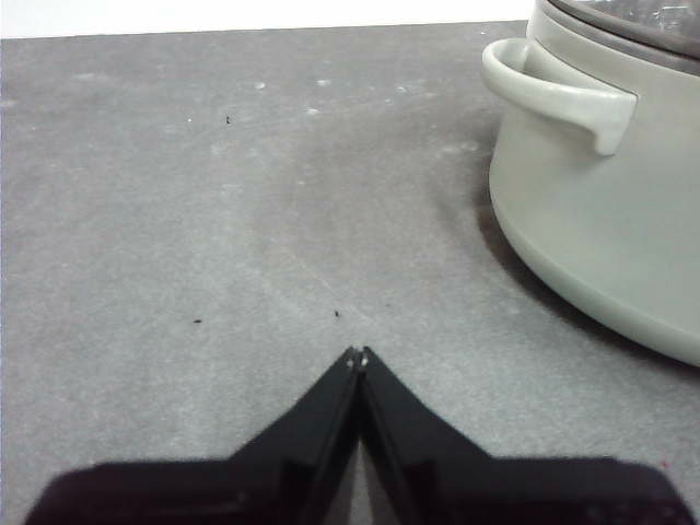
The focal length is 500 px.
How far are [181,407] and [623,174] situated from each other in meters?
0.211

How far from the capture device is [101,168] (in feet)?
1.253

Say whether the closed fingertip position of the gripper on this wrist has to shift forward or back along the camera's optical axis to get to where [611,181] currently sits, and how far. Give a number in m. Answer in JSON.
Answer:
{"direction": "forward", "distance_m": 0.072}

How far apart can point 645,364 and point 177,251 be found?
0.867ft

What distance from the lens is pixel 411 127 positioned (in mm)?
445

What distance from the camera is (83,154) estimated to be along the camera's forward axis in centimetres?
39.9

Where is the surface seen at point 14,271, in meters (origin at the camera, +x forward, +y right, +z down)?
(0.290, -0.200, 0.005)

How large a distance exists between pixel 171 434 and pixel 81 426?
4.0 centimetres

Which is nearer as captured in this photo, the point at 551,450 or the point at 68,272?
the point at 551,450

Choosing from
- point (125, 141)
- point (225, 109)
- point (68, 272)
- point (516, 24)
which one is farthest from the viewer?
point (516, 24)

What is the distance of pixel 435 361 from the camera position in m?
0.242

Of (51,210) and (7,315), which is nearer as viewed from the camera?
(7,315)

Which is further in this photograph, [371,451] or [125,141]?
[125,141]

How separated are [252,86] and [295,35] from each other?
0.188 meters

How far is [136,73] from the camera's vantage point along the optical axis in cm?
54.7

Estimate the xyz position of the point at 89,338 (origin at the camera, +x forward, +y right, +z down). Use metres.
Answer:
(0.252, -0.136, 0.038)

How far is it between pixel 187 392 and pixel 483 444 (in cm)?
13.3

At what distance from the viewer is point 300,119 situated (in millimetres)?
456

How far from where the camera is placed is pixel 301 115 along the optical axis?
464 millimetres

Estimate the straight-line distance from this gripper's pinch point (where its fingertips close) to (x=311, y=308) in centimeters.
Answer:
13.8

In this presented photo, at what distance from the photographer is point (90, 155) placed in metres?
0.398

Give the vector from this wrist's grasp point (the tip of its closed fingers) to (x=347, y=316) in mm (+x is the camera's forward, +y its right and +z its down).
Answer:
(132, -6, 2)

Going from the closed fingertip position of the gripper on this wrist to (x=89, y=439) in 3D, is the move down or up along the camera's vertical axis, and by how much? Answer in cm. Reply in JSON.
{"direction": "down", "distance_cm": 4.7}

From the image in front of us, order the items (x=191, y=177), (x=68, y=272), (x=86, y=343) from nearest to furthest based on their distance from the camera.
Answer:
(x=86, y=343)
(x=68, y=272)
(x=191, y=177)

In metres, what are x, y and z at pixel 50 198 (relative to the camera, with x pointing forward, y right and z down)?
(0.350, -0.215, -0.045)

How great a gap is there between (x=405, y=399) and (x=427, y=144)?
0.348 metres

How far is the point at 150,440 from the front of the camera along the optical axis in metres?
0.209
